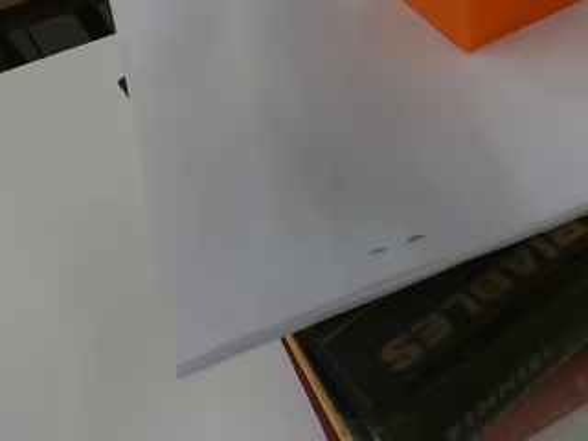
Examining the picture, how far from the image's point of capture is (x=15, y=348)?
0.307m

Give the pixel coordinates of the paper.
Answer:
[313,184]

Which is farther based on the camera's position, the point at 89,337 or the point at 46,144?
the point at 46,144

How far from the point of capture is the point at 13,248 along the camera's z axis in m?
0.355

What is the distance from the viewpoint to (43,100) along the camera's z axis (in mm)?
455

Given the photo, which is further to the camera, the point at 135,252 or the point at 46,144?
the point at 46,144

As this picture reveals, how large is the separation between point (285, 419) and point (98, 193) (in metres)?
0.204

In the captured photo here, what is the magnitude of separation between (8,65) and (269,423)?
41.43 inches

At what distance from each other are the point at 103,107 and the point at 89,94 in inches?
1.05

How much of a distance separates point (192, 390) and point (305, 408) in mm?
57

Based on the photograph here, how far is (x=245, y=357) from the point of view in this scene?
268 millimetres

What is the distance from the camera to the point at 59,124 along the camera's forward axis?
428mm

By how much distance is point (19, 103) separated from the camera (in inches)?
18.13

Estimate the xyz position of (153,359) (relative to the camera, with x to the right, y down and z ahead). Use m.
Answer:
(-0.072, 0.070, 0.280)

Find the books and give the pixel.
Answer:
(458, 353)

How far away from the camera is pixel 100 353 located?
0.291 meters

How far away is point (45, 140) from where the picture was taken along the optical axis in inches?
16.52

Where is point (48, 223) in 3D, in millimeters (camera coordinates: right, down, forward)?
(-160, 2, 362)

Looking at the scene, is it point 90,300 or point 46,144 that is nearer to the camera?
point 90,300

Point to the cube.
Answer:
[486, 21]
